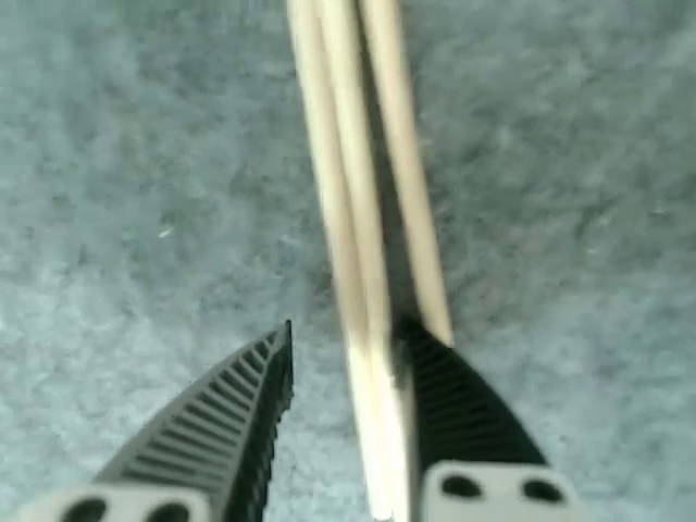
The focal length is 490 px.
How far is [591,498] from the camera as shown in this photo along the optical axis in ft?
0.447

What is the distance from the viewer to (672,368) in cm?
12.1

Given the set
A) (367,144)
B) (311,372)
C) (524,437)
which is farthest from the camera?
(311,372)

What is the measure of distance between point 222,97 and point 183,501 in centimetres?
7.7

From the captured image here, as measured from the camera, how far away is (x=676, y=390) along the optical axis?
123mm

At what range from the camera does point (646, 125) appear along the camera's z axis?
0.333 ft

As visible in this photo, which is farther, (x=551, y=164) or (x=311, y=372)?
(x=311, y=372)

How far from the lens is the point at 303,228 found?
11.4cm

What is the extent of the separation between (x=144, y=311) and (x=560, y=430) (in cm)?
11.2

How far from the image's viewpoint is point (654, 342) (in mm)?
119

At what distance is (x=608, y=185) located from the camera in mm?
106

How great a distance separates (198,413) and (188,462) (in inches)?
0.49

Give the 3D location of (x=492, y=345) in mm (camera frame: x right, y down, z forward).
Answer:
(36, 20, 121)

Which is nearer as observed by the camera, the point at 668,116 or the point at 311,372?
the point at 668,116

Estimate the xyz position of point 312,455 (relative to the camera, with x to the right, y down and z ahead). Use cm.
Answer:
(-0.9, 5.3, 13.7)

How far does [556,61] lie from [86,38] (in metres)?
0.096

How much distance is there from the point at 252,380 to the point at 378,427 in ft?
0.128

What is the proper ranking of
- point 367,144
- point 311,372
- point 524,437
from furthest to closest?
1. point 311,372
2. point 367,144
3. point 524,437

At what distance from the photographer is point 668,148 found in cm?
10.3

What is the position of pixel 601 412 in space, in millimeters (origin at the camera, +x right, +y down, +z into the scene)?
(66, 38, 127)

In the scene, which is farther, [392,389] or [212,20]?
[392,389]

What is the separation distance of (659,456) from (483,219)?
8.3 centimetres

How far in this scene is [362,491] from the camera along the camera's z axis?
0.460 feet
